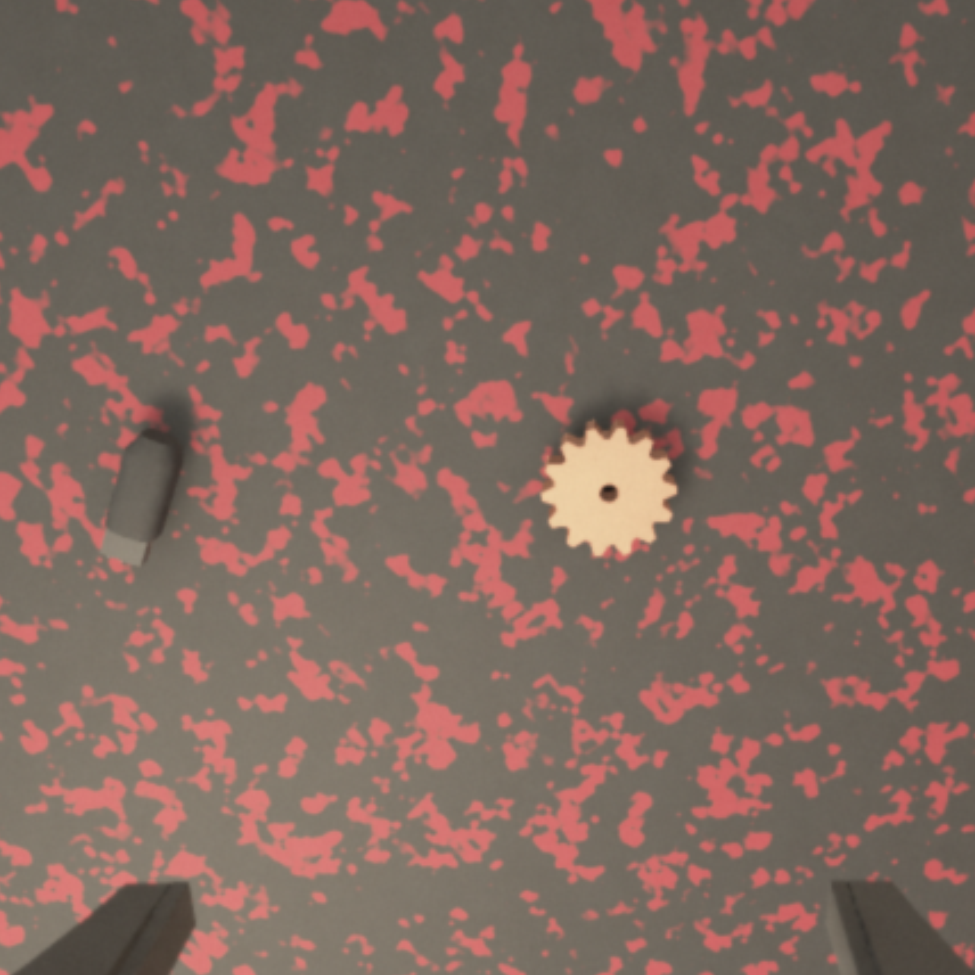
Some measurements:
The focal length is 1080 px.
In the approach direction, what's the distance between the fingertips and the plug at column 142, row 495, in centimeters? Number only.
23.5
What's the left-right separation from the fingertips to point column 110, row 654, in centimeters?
left 16.4
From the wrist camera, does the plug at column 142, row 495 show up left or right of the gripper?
left
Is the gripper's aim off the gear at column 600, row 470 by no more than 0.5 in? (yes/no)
No.
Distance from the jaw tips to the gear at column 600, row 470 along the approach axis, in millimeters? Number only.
245
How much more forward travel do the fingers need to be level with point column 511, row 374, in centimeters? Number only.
25.6
